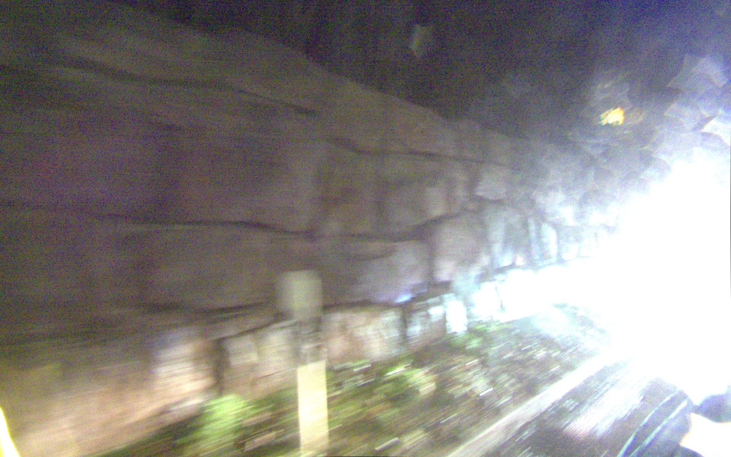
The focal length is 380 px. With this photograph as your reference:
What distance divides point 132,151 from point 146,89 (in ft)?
1.21

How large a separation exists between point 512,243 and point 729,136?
63.8m

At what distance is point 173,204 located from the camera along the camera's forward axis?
2353 millimetres

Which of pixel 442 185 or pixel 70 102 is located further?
pixel 442 185

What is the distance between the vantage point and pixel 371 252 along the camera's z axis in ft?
10.7

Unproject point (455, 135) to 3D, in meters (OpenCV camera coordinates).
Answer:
(1.04, -0.94, 4.15)

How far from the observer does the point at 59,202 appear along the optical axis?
6.40 ft

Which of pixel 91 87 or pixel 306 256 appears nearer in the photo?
pixel 91 87

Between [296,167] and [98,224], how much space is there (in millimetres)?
1270

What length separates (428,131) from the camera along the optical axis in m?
3.83

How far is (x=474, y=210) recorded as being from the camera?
461cm

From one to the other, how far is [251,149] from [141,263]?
97 cm

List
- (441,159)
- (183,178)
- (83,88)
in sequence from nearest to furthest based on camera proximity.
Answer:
(83,88), (183,178), (441,159)

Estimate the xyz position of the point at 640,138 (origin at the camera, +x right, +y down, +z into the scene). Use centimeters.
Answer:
(1746, -513, 2357)

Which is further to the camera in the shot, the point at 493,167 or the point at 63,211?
the point at 493,167

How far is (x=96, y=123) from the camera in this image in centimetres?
203

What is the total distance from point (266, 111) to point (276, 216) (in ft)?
2.37

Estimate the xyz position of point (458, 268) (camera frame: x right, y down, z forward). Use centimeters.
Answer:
(107, 47, 414)

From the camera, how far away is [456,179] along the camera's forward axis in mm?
4153

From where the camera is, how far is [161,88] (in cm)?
227

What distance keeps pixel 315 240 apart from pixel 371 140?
42.0 inches

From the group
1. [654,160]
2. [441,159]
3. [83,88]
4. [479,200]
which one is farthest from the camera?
[654,160]

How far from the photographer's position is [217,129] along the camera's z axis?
246 centimetres
